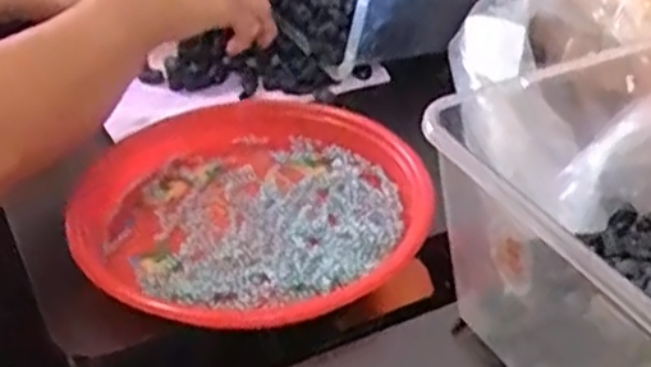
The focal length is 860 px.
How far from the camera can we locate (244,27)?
0.791m

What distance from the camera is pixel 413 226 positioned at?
57.4cm

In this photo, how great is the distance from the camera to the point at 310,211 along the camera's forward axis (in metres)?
0.611

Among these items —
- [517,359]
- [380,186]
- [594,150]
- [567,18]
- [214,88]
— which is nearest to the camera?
[517,359]

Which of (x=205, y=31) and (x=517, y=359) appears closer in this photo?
(x=517, y=359)

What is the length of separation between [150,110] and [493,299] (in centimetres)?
38.0

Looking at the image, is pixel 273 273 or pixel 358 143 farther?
pixel 358 143

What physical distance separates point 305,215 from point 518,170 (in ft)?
0.503

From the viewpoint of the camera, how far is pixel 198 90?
800mm

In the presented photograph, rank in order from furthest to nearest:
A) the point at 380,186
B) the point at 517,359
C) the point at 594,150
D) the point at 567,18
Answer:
the point at 567,18, the point at 380,186, the point at 594,150, the point at 517,359

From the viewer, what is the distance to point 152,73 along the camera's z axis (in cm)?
77.6

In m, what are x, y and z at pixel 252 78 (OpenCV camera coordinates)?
(-0.067, -0.097, 0.807)

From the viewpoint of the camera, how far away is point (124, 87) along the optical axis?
2.276ft

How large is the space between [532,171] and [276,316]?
203 millimetres

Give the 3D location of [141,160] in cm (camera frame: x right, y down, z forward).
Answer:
(-13.8, -1.7, 65.8)

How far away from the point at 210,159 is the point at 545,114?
0.850 feet

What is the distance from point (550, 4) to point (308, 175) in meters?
0.248

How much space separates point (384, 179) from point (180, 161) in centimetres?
15.8

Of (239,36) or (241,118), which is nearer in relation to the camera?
(241,118)

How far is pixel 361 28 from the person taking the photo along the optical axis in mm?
738

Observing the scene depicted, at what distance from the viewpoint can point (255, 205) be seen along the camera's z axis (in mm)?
622

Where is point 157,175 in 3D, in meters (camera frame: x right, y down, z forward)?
(-0.126, -0.006, 0.656)

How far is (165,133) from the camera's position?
0.684m
